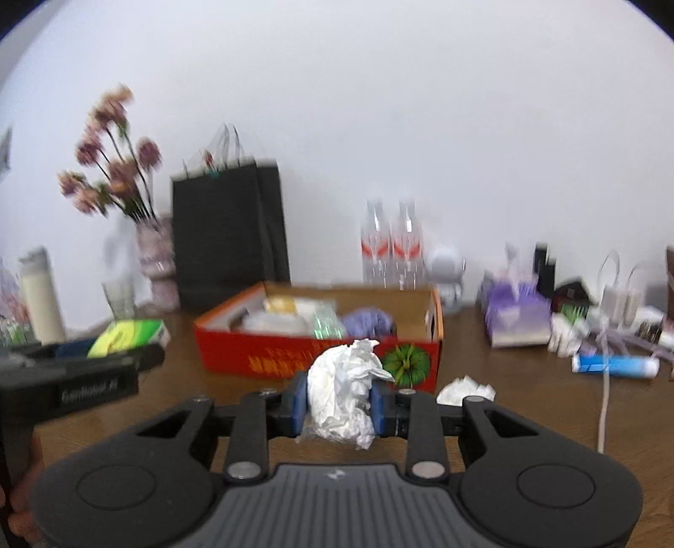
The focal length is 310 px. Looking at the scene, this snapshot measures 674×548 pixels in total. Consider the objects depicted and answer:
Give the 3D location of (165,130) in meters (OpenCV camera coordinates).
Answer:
(-0.485, -0.491, 0.691)

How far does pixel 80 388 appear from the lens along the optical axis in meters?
0.111

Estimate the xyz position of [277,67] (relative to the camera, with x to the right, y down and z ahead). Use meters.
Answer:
(-0.141, -0.563, 0.583)

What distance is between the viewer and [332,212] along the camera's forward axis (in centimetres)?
67.1

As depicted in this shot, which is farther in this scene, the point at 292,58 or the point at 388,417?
the point at 292,58

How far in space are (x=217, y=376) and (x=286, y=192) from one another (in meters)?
0.449

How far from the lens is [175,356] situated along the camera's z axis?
1.551 ft

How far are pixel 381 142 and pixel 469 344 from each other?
44.3 cm

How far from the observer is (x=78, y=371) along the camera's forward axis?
11.3cm

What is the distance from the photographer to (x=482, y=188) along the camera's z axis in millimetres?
578

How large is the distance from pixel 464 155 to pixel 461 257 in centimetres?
22.0

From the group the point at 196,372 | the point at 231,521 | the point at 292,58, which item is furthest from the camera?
the point at 292,58

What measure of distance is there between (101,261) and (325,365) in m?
1.157

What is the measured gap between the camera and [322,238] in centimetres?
69.5

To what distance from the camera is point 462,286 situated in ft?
2.115

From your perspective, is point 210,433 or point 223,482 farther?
point 210,433

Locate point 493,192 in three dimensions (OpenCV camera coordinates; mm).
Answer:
(332, -235, 575)

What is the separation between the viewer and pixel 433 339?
0.411 meters

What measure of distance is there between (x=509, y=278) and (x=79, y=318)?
5.033ft

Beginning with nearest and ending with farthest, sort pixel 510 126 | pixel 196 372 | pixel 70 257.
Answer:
1. pixel 196 372
2. pixel 510 126
3. pixel 70 257

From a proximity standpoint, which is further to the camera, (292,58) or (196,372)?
(292,58)

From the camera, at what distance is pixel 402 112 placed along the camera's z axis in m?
0.567

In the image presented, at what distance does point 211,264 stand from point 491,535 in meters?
0.692
